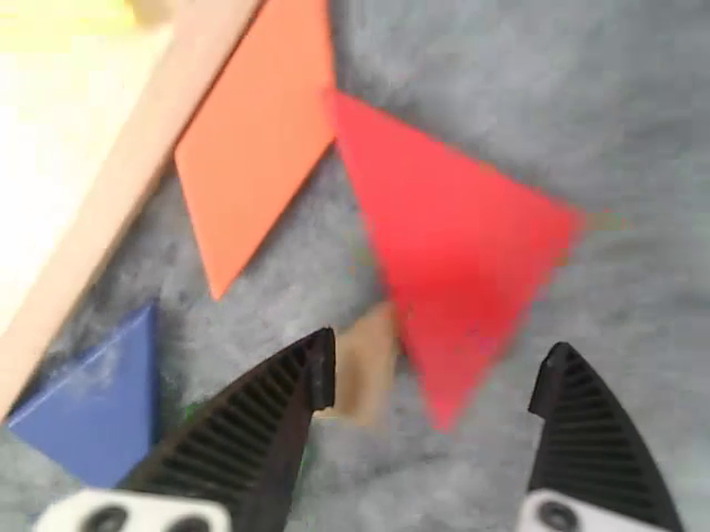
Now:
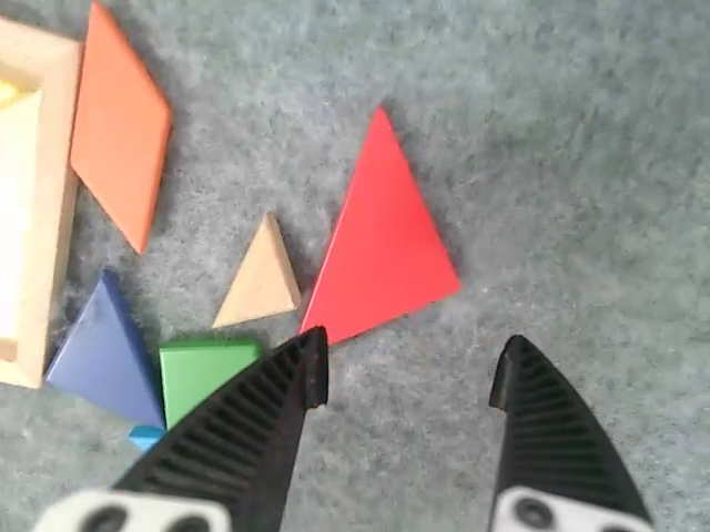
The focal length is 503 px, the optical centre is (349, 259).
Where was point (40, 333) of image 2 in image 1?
[25, 364]
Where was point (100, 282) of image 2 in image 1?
[142, 316]
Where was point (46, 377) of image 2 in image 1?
[7, 423]
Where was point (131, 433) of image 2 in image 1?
hidden
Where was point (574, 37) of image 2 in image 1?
out of view
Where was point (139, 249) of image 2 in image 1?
[217, 290]
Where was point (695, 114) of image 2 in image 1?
out of view
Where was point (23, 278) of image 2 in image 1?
[30, 284]
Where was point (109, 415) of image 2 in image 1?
[71, 481]
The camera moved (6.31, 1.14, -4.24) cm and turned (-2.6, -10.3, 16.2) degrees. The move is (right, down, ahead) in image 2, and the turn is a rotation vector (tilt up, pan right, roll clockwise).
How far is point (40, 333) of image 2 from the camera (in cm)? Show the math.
Same point in image 1: (25, 364)
Lens distortion: small
Corrected for the turn = (25, 364) rotated by (2.6, 10.3, -16.2) degrees = (176, 399)
Shift in x = 176 - 40 = 136 px
Pixels from centre = 176 - 349 = -173 px
Depth = (focal length * move right - pixels from centre * move ahead) / shift = (503 * 6.31 - (-173) * (-4.24)) / 136 = (3173.93 - 733.52) / 136 = 2440.41 / 136 = 17.9 cm
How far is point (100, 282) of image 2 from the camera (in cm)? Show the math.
Same point in image 1: (142, 316)
Lens distortion: small
Corrected for the turn = (142, 316) rotated by (2.6, 10.3, -16.2) degrees = (260, 331)
Shift in x = 260 - 100 = 160 px
Pixels from centre = 260 - 349 = -89 px
Depth = (focal length * move right - pixels from centre * move ahead) / shift = (503 * 6.31 - (-89) * (-4.24)) / 160 = (3173.93 - 377.36) / 160 = 2796.57 / 160 = 17.5 cm
